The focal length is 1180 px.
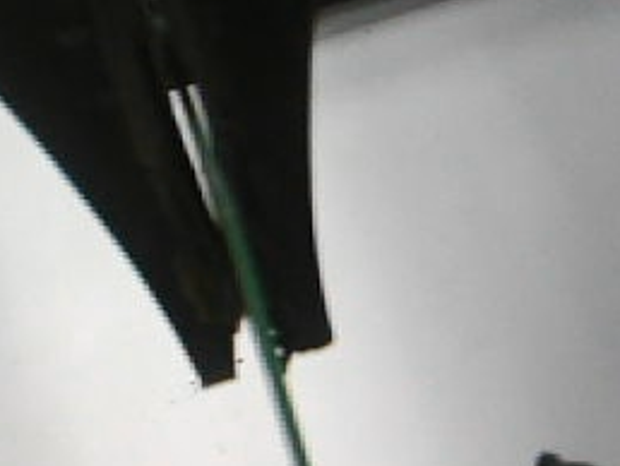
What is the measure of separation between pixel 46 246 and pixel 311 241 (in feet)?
0.94

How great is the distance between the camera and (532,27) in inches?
16.85

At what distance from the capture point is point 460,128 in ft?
1.34

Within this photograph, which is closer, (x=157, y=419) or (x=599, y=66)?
(x=157, y=419)

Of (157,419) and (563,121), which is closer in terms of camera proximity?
(157,419)

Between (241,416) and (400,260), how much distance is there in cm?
7.3

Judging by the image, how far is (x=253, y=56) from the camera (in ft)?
0.39

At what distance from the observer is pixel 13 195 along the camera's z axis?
0.41 metres

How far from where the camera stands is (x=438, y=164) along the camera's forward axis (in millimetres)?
404

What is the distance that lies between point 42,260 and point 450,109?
0.15 m

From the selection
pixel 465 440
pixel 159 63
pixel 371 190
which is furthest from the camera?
pixel 371 190

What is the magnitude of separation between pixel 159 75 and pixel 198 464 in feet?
0.82

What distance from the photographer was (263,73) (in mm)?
118

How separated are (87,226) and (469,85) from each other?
14.1cm

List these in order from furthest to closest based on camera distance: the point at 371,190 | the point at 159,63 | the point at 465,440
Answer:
the point at 371,190 > the point at 465,440 > the point at 159,63

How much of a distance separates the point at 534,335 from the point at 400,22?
0.13 metres

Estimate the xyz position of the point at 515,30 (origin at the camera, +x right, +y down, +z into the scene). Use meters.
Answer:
(0.072, -0.072, 0.428)

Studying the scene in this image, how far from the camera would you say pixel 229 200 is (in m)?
0.13

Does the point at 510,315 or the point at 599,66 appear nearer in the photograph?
the point at 510,315

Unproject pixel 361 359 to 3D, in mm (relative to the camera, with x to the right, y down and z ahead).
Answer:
(16, 39, 370)

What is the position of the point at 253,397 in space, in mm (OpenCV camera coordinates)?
(-18, 51, 367)

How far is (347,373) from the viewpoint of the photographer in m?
0.37

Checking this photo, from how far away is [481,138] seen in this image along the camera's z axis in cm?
40.7
